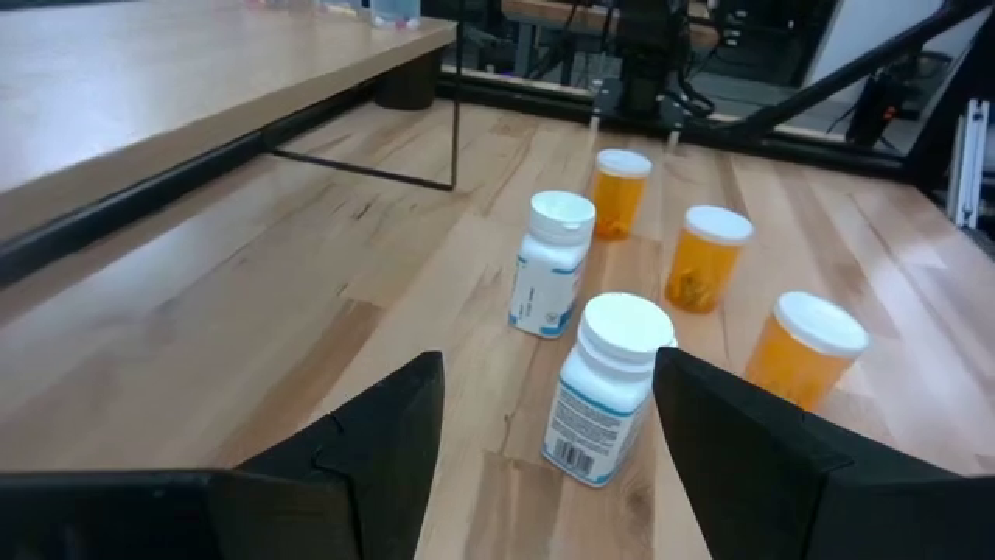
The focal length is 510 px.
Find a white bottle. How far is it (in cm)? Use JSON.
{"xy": [627, 327], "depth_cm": 21.0}
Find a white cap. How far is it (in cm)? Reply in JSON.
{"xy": [813, 319], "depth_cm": 25.3}
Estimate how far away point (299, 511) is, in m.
0.046
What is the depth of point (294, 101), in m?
0.226
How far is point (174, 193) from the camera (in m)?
0.425
